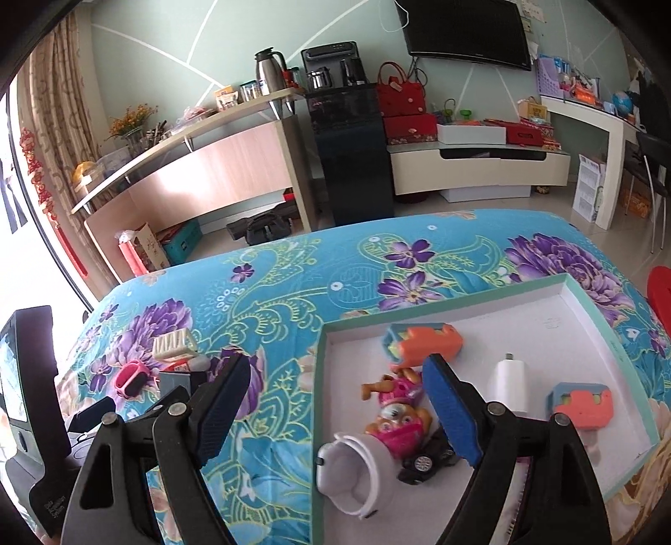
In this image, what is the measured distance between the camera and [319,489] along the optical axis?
0.423ft

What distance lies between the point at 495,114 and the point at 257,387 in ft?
6.455

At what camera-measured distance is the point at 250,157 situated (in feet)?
4.007

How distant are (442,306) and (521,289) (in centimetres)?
9.6

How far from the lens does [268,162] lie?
1250mm

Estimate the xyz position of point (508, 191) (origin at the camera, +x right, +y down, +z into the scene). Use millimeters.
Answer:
(1066, -592, 1230)

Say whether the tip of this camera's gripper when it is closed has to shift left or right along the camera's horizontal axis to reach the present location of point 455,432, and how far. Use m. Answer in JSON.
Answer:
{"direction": "right", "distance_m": 0.041}

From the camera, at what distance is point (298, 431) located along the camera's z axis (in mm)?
193

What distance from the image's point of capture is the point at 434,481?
136mm

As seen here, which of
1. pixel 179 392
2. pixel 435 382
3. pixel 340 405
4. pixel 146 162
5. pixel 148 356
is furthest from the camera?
pixel 146 162

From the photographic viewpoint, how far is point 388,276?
0.311 m

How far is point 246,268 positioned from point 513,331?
1.206 feet

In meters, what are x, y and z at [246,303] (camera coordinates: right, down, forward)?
(-0.117, 0.020, 0.329)

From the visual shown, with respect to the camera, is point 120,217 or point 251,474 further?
point 120,217

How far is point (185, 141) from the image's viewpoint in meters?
1.090

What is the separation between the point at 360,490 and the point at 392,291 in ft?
0.698

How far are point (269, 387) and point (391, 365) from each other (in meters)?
0.123

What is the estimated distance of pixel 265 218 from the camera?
41.34 inches

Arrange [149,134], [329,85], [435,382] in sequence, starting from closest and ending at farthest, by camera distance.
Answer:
[435,382]
[329,85]
[149,134]

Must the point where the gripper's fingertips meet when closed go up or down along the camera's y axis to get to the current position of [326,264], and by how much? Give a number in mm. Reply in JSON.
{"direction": "up", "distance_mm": 70}

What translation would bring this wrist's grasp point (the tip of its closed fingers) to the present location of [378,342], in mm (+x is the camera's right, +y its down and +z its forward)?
(42, 16, 115)

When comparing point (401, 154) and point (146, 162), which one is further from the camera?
point (146, 162)

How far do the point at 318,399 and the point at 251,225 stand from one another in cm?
98.0

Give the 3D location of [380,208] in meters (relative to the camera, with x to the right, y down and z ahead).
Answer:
(0.235, -0.407, 1.260)

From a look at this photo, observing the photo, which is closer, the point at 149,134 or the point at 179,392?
the point at 179,392

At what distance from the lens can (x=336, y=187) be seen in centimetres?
119.6

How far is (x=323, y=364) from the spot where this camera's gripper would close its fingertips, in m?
0.101
